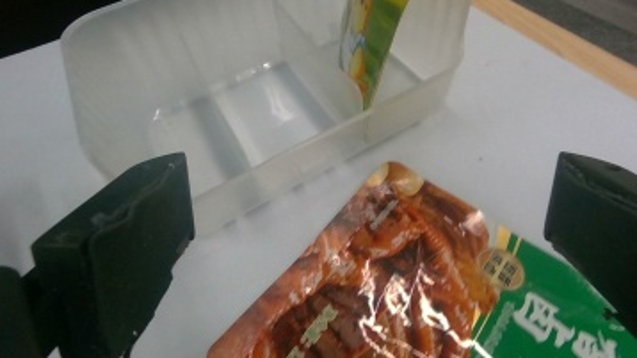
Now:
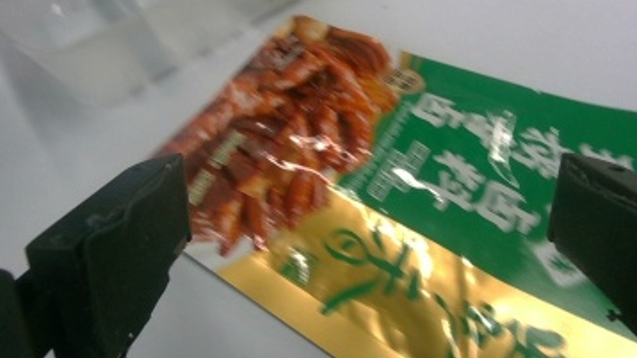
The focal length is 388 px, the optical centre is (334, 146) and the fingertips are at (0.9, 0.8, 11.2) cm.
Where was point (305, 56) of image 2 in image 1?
[399, 216]
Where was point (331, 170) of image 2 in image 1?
out of view
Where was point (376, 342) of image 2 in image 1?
out of view
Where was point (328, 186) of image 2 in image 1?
out of view
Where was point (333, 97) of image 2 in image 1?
[429, 279]
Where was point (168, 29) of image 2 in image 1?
[270, 178]
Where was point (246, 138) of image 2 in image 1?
[337, 313]
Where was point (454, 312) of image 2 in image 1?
out of view
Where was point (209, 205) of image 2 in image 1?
out of view
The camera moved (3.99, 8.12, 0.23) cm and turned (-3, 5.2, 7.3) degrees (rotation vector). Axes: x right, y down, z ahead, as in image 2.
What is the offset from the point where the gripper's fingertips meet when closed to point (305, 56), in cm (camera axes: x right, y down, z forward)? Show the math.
In image 1: (399, 216)
Lens distortion: small
Without the rotation = (399, 216) rotated by (3, -5.2, -7.3) degrees = (370, 188)
Shift in y = 188 - 56 = 132 px
Pixels from centre = 188 - 146 = 42 px
Depth = (focal length * move down - pixels from centre * move ahead) / shift = (388 * 8.12 - 42 * 0.23) / 132 = (3150.56 - 9.66) / 132 = 3140.9 / 132 = 23.8 cm
Right of the camera = (x - centre x) * depth / focal length = (305 - 334) * 23.8 / 388 = -1.8 cm
Down from the camera = (y - centre y) * depth / focal length = (56 - 146) * 23.8 / 388 = -5.5 cm
Offset = (right, down, depth) - fingertips = (-1.8, -5.5, 23.8) - (0.9, 0.8, 11.2) = (-2.7, -6.3, 12.6) cm
Between the fingers? no
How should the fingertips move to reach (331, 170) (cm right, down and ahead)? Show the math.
In image 1: out of view, so can't triangulate
Depth by eye ≈ 18.5 cm
Right of the camera = (x - centre x) * depth / focal length = (331 - 334) * 18.5 / 388 = -0.1 cm
Down from the camera = (y - centre y) * depth / focal length = (170 - 146) * 18.5 / 388 = 1.1 cm
Offset = (right, down, depth) - fingertips = (-0.1, 1.1, 18.5) - (0.9, 0.8, 11.2) = (-1.0, 0.3, 7.3) cm
Between the fingers? no
